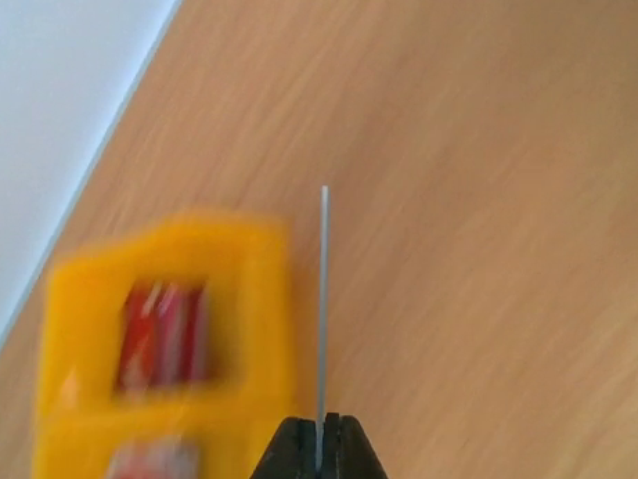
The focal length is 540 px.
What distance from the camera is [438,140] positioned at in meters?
0.351

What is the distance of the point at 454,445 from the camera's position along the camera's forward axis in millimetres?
296

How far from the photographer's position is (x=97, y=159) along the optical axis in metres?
0.534

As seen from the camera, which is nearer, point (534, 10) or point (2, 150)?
point (534, 10)

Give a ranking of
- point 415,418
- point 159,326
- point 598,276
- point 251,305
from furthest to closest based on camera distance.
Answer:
point 159,326 > point 251,305 > point 415,418 > point 598,276

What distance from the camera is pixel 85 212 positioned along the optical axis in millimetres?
520

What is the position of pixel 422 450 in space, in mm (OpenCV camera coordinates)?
(59, 120, 304)

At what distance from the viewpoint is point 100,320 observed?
1.349ft

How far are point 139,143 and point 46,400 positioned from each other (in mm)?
246

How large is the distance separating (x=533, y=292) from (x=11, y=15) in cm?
46.6

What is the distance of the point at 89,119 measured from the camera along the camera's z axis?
54.6 cm

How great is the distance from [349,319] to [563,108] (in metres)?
0.179

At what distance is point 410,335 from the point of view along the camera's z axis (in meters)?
0.325

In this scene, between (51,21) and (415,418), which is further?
(51,21)

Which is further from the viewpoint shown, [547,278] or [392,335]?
[392,335]

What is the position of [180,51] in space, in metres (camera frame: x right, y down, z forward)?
(-0.129, -0.175, 0.509)

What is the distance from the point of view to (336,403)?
1.105ft

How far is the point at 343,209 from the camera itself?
14.68 inches

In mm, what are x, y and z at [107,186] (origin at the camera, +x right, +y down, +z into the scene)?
(-201, -50, 513)

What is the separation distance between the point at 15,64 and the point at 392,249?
375 mm

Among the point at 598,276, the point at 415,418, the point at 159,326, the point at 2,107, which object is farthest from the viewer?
the point at 2,107

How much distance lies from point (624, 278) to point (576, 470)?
0.099m

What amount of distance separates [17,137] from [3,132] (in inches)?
0.51
